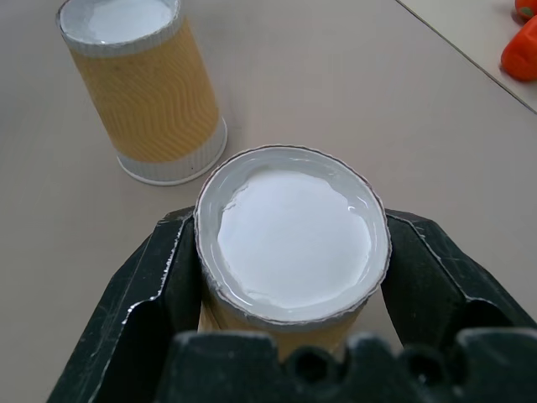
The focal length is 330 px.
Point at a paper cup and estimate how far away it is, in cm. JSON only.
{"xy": [132, 48], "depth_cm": 12.8}
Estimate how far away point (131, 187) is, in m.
0.181
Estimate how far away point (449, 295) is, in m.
0.062
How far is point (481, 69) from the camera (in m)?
0.240
